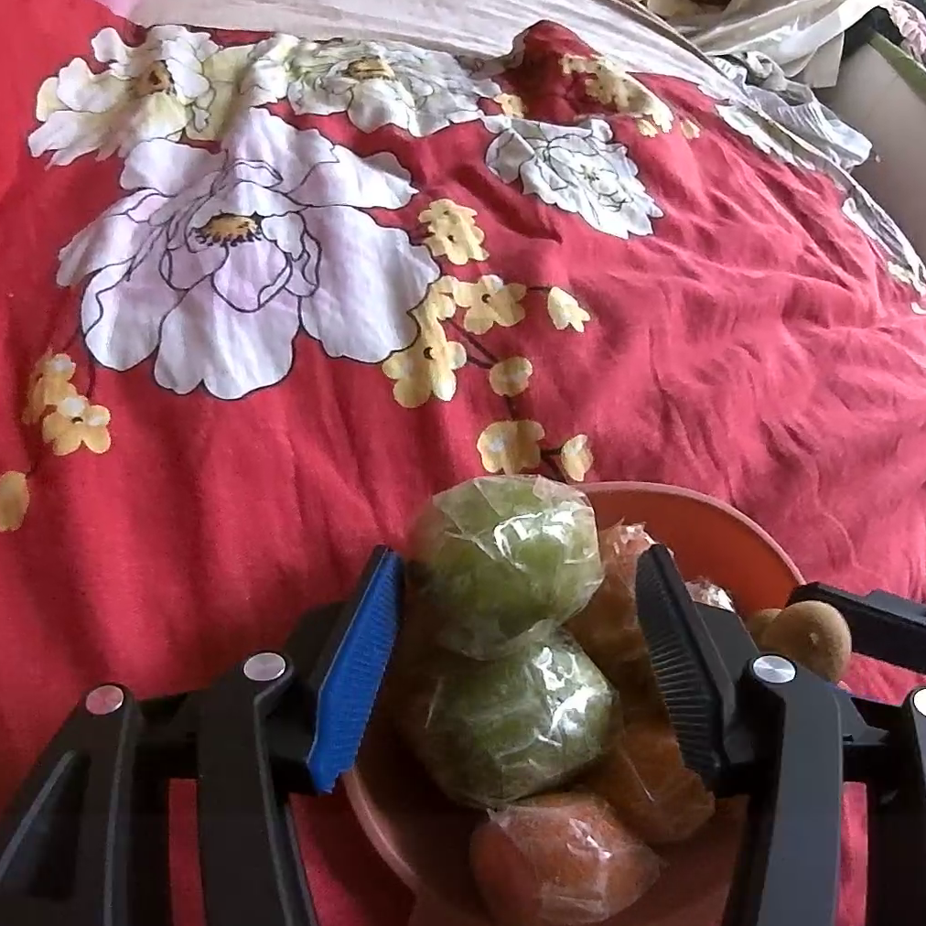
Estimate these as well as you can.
closer: the pink bowl or the red floral bedspread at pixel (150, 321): pink bowl
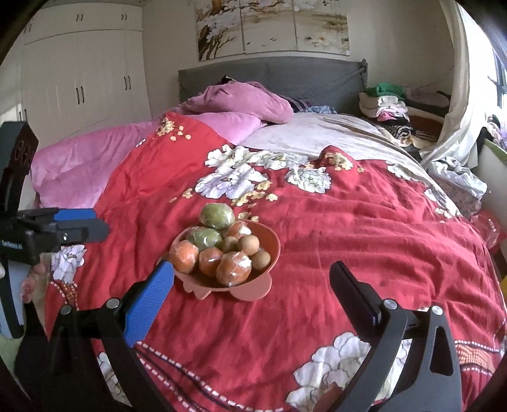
closer: the green fruit at pixel (217, 216) or the grey headboard: green fruit
